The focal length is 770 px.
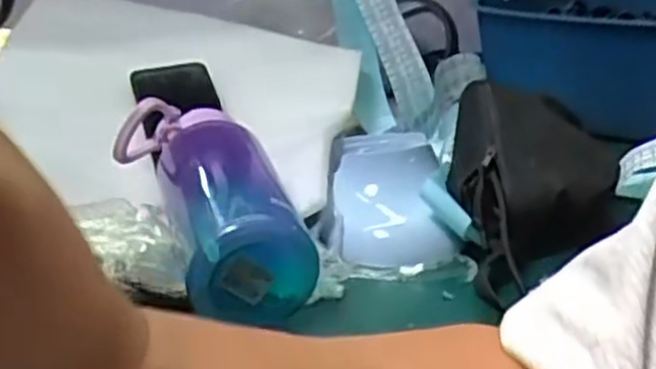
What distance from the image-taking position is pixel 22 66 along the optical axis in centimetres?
80.4

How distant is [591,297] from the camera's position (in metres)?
0.25

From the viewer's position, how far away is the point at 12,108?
2.782ft

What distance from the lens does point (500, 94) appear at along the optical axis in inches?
26.94

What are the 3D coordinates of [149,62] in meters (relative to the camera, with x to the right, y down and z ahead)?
(-0.179, -0.122, 0.773)

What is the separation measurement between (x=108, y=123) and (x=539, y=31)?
48.1 centimetres

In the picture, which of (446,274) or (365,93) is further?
(365,93)

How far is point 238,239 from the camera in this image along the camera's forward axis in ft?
1.54

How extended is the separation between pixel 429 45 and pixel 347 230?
0.50 meters

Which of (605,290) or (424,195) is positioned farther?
(424,195)

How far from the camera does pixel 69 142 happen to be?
0.89m

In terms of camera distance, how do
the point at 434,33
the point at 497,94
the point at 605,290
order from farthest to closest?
the point at 434,33, the point at 497,94, the point at 605,290

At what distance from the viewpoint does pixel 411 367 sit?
0.794ft

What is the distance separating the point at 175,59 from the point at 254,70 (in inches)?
4.86

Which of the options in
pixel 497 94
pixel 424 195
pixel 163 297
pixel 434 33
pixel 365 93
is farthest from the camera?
pixel 434 33

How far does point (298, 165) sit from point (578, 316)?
0.45 meters

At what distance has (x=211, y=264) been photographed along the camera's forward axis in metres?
0.47

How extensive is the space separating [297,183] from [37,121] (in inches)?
13.78

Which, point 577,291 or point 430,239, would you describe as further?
point 430,239

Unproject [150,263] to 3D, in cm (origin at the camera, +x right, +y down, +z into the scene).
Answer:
(-12.6, 5.6, 53.8)

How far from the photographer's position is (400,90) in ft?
2.92

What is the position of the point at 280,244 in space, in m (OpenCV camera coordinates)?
(-0.030, 0.038, 0.482)

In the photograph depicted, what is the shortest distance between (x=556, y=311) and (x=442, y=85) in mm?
690
